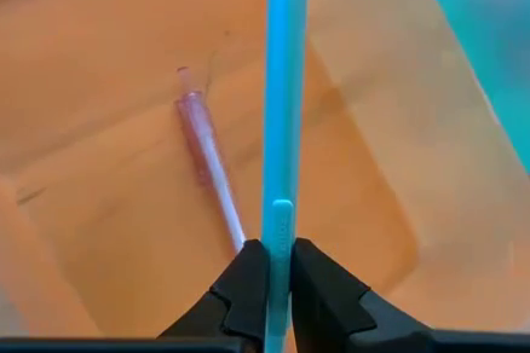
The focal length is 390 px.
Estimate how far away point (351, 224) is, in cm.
21.1
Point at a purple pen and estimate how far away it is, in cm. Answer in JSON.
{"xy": [191, 109], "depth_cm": 18.5}
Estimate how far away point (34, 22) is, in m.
0.167
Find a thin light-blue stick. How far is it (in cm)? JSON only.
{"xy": [286, 36], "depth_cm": 8.5}
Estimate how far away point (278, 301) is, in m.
0.095
